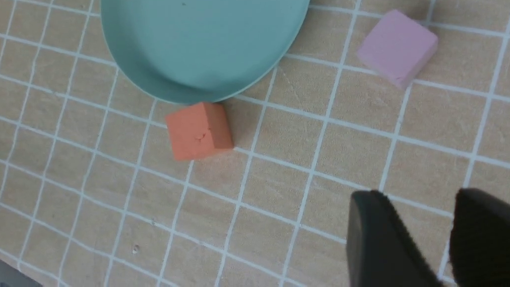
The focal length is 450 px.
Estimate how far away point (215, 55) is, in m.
0.36
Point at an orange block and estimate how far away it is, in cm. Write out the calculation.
Pixel: (199, 130)
Endpoints: (170, 139), (228, 123)
Size in pixels = √((228 − 170)² + (139 − 123)²) = 60 px
Real size ≈ 4.7 cm
Depth = focal length × real size / size in pixels = 450 × 4.7 / 60 = 35.2 cm
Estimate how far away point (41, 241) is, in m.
0.42
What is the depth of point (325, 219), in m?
0.32
